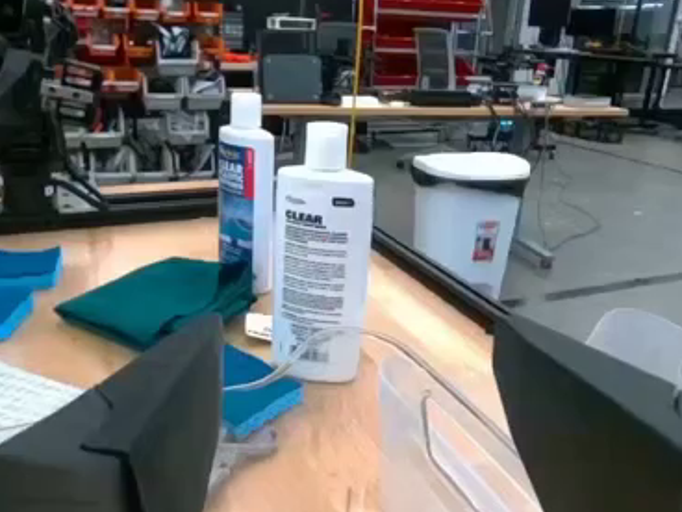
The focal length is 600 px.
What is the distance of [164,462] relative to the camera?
0.071m

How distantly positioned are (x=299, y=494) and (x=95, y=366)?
191mm

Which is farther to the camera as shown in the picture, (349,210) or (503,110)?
(503,110)

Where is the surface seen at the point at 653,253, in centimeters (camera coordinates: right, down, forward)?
(164.3, -1.7, 323.6)

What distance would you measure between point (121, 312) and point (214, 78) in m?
1.967

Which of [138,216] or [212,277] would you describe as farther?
[138,216]

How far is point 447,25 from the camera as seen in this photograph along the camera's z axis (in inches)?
195.87

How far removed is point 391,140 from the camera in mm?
5482

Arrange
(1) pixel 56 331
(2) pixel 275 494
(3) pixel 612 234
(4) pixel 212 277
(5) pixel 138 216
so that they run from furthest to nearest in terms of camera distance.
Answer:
(3) pixel 612 234, (5) pixel 138 216, (4) pixel 212 277, (1) pixel 56 331, (2) pixel 275 494

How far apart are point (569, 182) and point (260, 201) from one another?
4419mm

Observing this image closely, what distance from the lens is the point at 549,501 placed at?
0.298 feet

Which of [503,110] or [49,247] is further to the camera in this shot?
[503,110]

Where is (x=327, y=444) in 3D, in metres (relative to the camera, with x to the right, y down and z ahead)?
(-0.009, 0.113, 0.363)

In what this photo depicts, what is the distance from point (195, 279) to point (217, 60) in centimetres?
195.1

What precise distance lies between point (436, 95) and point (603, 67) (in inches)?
140.00

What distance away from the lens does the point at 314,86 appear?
2.396 meters

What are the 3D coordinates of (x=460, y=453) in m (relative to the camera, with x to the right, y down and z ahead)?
(0.069, 0.114, 0.354)

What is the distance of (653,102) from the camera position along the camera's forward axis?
18.168 feet

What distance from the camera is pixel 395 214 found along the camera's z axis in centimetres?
357.3

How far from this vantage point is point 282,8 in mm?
5061

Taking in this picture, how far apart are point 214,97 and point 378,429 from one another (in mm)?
2053

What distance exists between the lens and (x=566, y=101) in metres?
2.839

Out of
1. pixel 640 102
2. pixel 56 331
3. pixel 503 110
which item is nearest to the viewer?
pixel 56 331
